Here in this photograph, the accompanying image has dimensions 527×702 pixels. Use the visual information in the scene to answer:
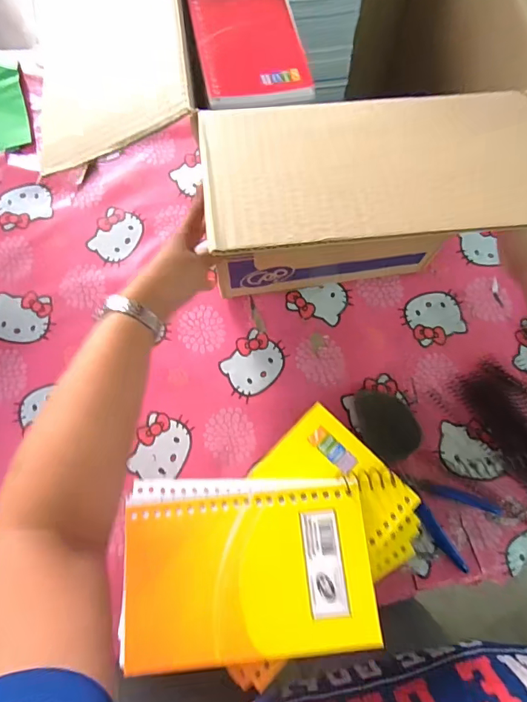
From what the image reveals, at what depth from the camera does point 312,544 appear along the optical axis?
9.29 inches

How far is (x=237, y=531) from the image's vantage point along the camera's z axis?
23.9 centimetres

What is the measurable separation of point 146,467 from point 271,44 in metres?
0.448

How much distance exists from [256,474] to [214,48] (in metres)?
0.324

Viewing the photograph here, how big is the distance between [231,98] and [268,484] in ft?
0.927

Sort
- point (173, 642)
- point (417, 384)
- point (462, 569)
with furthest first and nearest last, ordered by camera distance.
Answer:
point (417, 384), point (462, 569), point (173, 642)

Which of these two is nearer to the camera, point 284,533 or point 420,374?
point 284,533

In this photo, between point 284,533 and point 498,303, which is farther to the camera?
point 498,303

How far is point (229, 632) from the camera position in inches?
8.70

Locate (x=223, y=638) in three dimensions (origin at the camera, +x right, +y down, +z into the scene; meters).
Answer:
(-0.021, 0.149, 0.221)

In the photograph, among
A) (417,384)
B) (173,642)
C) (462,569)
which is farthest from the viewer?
(417,384)

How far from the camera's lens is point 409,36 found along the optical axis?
1.822ft

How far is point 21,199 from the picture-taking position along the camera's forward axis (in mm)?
640

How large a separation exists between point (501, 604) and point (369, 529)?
1146mm

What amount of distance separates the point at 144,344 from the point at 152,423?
7.15 inches

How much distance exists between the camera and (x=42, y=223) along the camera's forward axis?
632 mm

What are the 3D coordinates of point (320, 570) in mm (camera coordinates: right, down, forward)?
(31, 119, 231)

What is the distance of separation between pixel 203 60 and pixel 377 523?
354 mm

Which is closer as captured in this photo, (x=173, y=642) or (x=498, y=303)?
(x=173, y=642)

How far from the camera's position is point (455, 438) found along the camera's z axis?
21.07 inches

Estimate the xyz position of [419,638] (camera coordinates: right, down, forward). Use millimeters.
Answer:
(188, 346, 513)

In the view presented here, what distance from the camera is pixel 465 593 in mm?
1136

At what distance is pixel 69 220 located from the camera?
2.084ft
